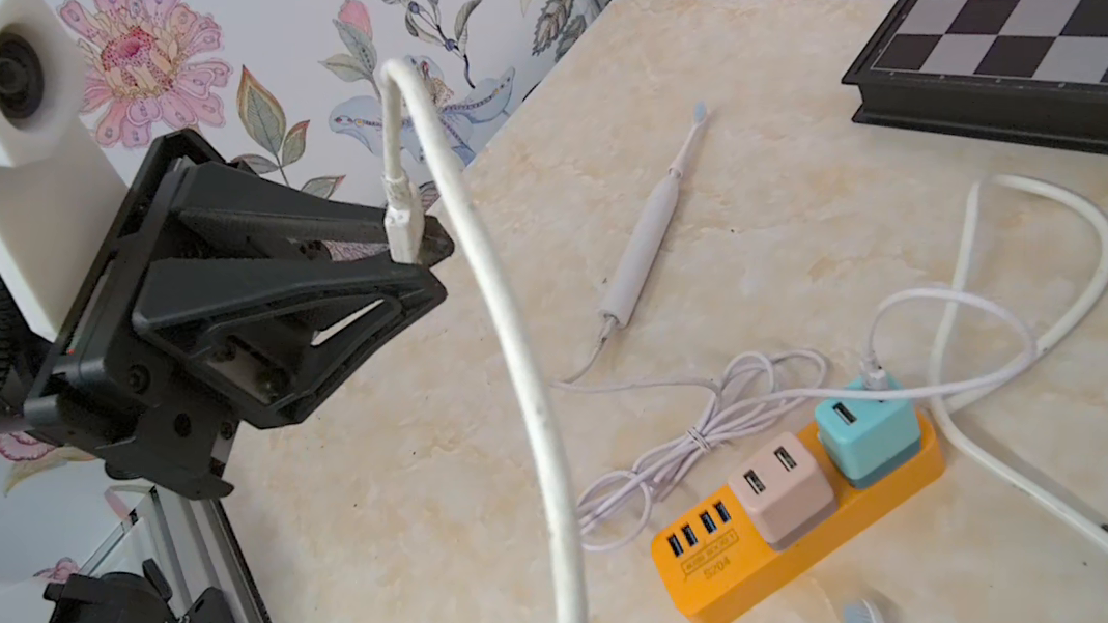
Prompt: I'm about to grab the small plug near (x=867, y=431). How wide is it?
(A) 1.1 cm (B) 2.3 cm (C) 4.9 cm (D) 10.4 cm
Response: C

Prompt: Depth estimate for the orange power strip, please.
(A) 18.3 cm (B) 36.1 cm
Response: B

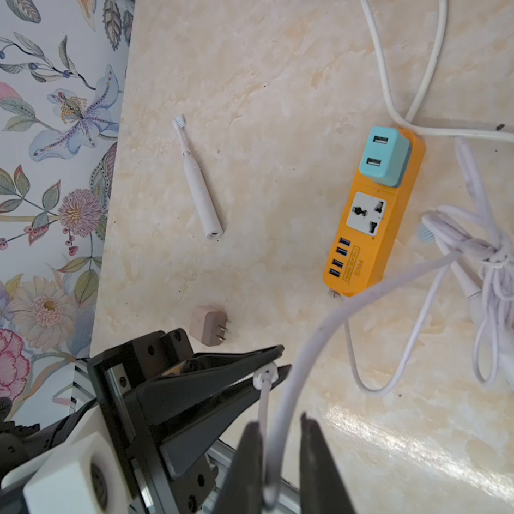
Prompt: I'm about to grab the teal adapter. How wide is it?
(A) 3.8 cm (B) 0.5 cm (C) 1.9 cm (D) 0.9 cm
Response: A

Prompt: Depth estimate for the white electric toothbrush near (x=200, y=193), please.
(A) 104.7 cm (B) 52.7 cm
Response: B

